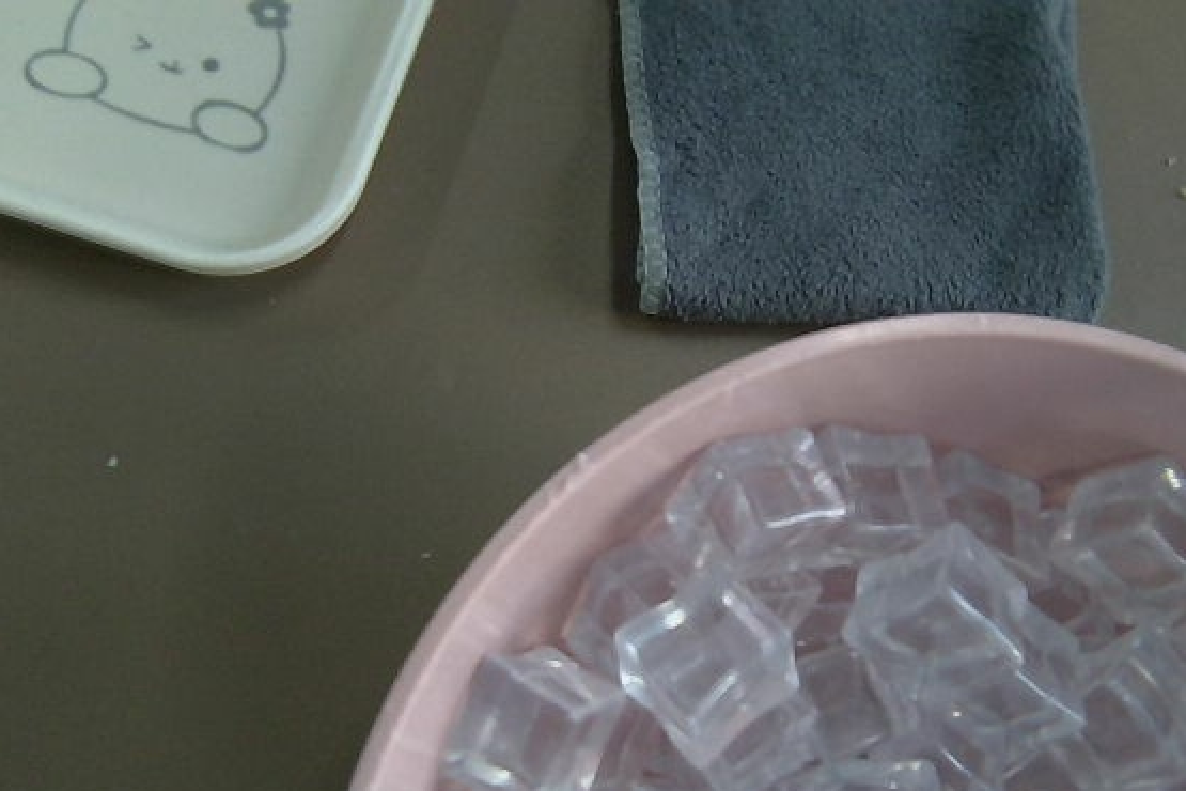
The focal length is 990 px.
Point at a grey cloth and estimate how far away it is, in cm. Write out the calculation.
Pixel: (853, 159)
Opposite edges: (637, 161), (1090, 161)
Size in the image = 1090 − 637 = 453 px
True size ≈ 11.9 cm
Depth = focal length × true size / size in the image = 990 × 11.9 / 453 = 26.0 cm
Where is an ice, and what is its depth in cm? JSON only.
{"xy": [531, 732], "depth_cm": 16.9}
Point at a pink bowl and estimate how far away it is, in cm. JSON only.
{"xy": [1050, 396], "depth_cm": 17.1}
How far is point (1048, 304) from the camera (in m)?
0.254
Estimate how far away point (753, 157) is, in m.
0.255
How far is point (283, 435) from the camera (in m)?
0.237
